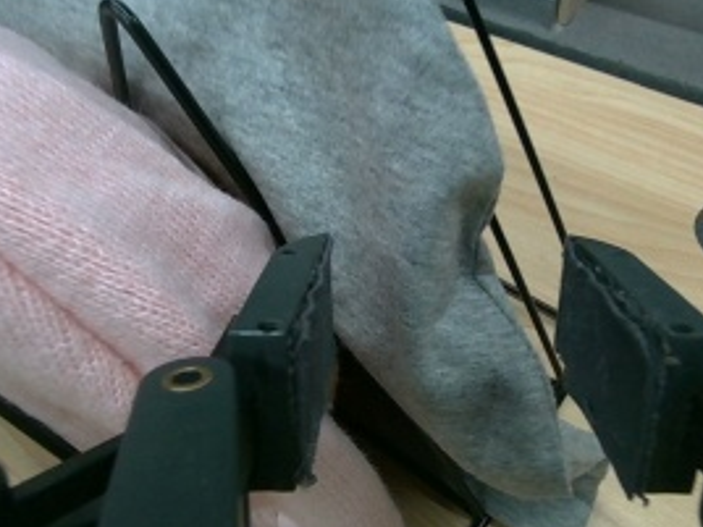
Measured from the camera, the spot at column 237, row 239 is 96 millimeters away.
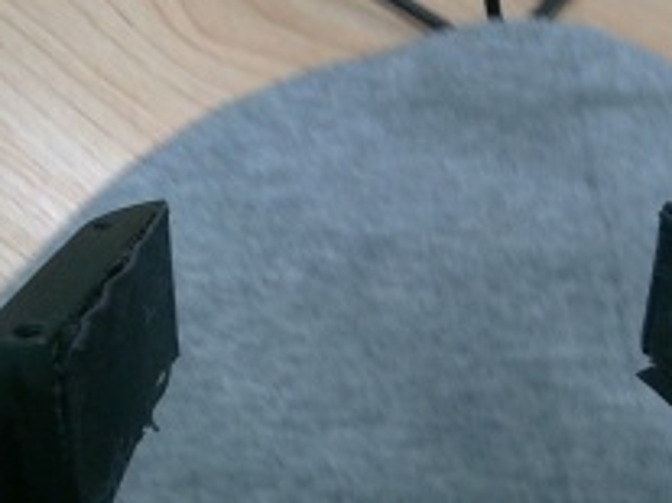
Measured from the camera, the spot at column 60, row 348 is 65 millimeters away.
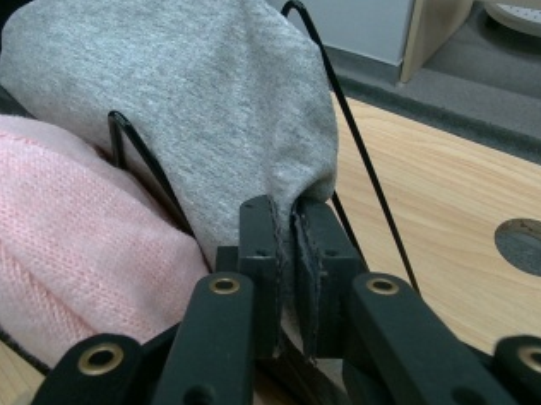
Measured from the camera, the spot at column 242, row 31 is 143 millimeters away.
